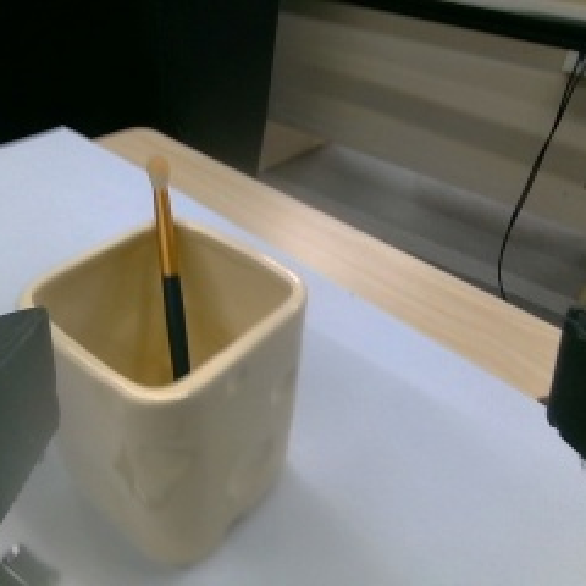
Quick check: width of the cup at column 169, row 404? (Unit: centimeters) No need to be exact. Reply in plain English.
The cup at column 169, row 404: about 12cm.
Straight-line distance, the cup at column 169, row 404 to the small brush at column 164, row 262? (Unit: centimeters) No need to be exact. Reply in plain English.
~8cm
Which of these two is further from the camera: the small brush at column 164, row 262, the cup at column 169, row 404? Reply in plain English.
The more distant is the small brush.
